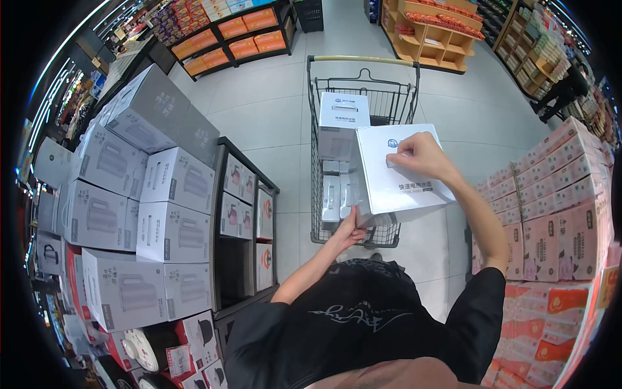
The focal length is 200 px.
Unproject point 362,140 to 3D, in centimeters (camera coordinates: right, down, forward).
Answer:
(8.0, -11.3, 38.9)

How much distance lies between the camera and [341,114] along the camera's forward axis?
2.308 ft

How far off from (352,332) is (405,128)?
40.2 cm

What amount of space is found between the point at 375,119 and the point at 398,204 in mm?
685

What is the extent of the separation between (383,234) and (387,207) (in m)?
0.710

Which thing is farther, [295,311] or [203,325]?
[203,325]

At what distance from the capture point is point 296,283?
46.0 cm

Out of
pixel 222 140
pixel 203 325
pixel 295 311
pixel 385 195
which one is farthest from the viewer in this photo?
pixel 222 140

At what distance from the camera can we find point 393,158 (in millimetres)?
340

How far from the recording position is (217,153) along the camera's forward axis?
2.628 ft

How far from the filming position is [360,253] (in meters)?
1.435

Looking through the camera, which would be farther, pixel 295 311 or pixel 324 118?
pixel 324 118

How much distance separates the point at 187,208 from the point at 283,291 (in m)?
0.441

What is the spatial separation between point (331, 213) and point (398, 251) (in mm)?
970

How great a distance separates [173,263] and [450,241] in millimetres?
1780

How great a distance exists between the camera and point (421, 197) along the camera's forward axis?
0.351 metres

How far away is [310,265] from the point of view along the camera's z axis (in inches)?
19.72

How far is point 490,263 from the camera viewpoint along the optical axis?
0.263 metres

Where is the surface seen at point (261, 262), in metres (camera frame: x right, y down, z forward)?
(-0.391, 0.423, 1.185)

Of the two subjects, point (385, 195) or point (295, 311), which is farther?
point (385, 195)

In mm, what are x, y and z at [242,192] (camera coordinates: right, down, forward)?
(-424, -20, 1004)

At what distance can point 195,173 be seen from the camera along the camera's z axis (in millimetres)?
629

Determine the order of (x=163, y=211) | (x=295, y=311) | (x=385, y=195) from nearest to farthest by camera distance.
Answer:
1. (x=295, y=311)
2. (x=385, y=195)
3. (x=163, y=211)
